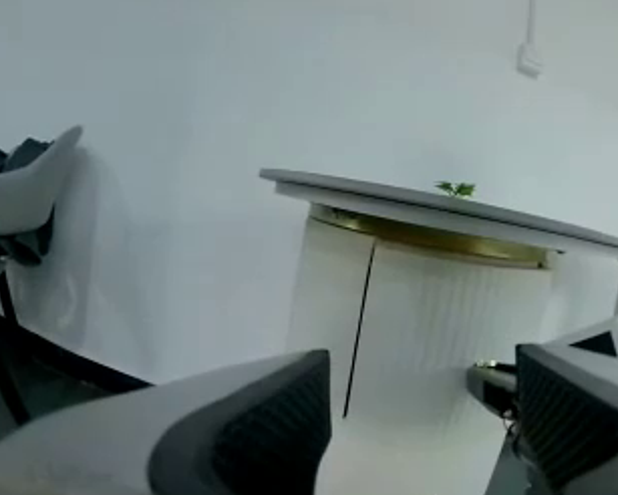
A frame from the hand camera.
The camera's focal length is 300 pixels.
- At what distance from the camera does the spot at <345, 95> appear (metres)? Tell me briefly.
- The spot at <345, 95> is at a depth of 0.746 m.
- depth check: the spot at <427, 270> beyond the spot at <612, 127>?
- nope
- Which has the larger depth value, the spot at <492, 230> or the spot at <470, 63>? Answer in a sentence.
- Given the spot at <492, 230> and the spot at <470, 63>, the farther one from the lens is the spot at <470, 63>.
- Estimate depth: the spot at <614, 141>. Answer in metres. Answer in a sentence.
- Along the camera's viewing axis, the spot at <614, 141> is 0.665 m out.
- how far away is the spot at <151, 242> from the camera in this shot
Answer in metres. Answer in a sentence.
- The estimated depth of the spot at <151, 242> from the camera is 0.848 m.
